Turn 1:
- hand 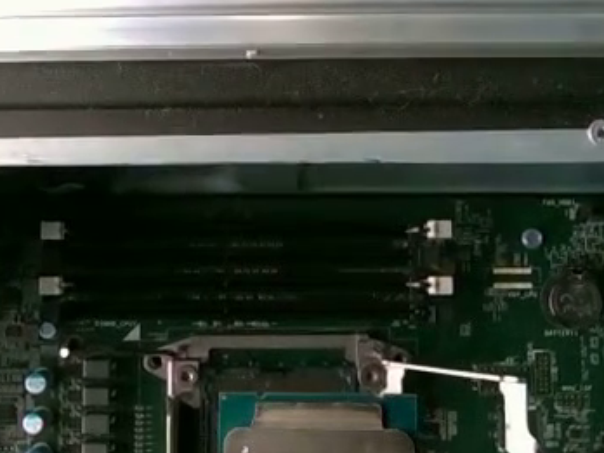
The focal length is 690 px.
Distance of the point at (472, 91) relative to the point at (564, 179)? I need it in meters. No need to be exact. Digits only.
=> 0.15
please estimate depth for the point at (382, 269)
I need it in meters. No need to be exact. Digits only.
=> 0.27
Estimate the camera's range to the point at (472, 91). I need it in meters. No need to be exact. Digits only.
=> 0.12
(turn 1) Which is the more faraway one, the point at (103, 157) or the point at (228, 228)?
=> point at (228, 228)
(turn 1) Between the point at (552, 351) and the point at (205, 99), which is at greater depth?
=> point at (552, 351)
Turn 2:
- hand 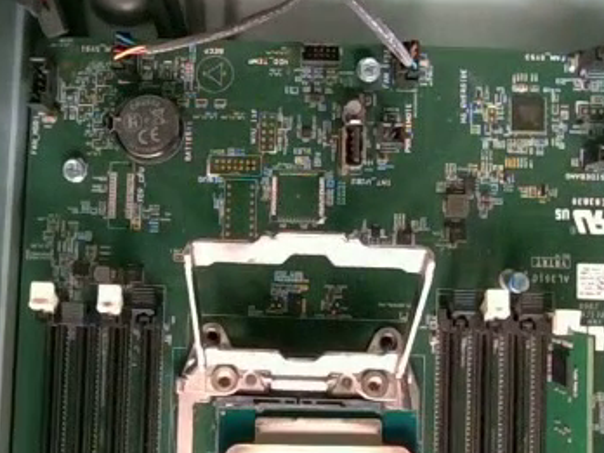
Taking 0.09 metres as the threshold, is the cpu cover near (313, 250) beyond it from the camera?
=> yes
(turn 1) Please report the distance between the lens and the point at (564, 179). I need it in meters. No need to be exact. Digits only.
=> 0.26
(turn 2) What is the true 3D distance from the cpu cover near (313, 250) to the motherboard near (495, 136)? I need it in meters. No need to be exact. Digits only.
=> 0.09
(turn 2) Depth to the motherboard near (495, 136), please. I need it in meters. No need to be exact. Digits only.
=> 0.23
